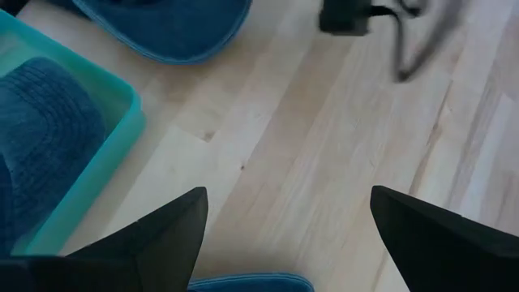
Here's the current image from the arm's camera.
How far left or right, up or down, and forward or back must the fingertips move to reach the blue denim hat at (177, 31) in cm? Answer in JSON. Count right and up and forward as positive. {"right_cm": -10.6, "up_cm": 8.0, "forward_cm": 22.5}
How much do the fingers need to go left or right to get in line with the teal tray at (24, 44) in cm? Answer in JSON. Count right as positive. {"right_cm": -25.8}
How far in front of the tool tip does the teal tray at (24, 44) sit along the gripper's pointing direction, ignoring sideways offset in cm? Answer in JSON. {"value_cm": 19.5}
